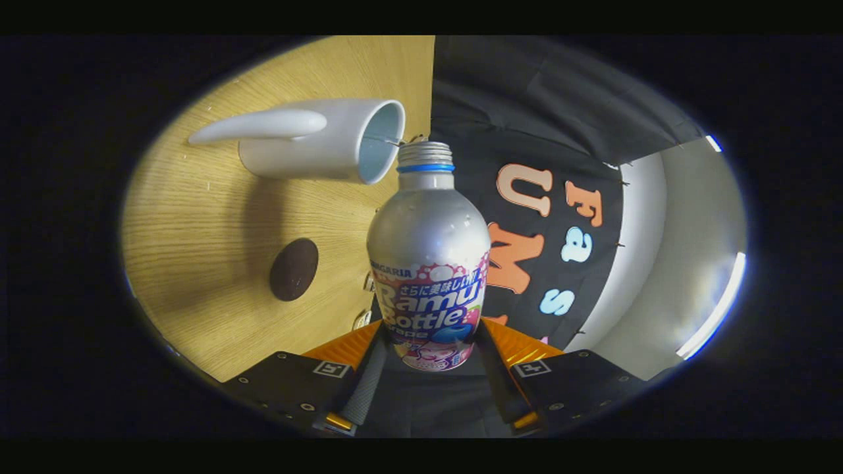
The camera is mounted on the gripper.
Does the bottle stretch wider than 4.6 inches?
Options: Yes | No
No
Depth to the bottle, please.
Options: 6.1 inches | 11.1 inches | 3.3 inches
3.3 inches
